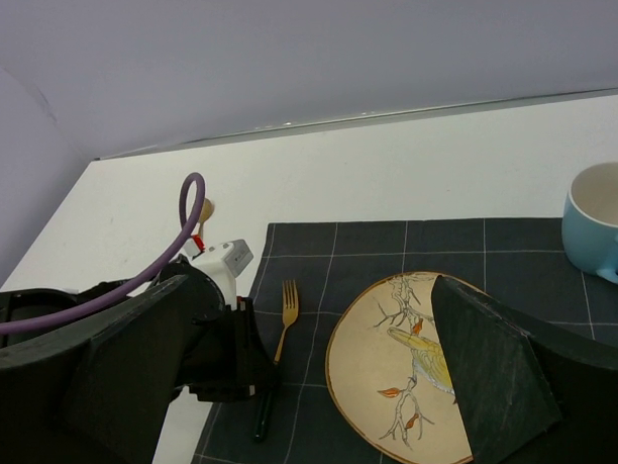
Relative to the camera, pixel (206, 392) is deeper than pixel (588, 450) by 32.3 cm.
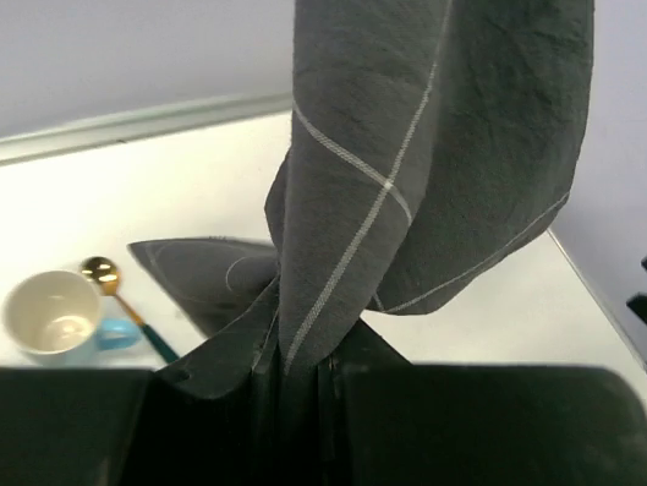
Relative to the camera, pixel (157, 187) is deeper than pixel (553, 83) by 51.8 cm.
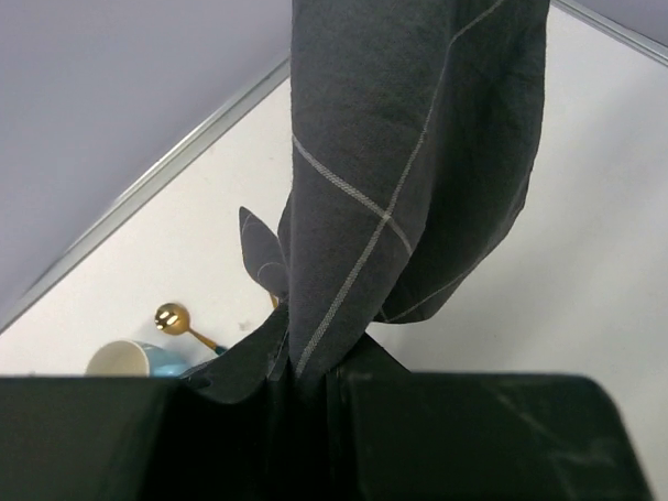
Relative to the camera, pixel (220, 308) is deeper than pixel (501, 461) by 54.3 cm.
